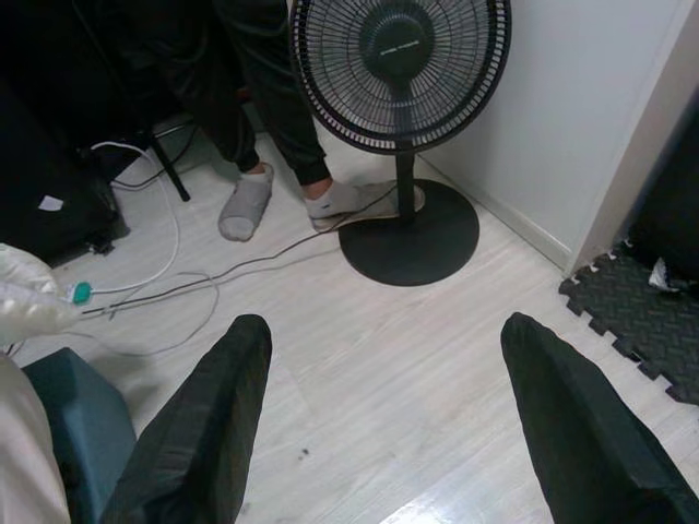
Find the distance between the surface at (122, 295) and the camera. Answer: 40.9 inches
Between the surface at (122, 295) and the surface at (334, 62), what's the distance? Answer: 28.7 inches
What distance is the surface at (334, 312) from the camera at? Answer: 36.9 inches
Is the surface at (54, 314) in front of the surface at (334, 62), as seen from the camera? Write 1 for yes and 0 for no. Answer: 1
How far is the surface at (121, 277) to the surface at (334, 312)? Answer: 21.3 inches
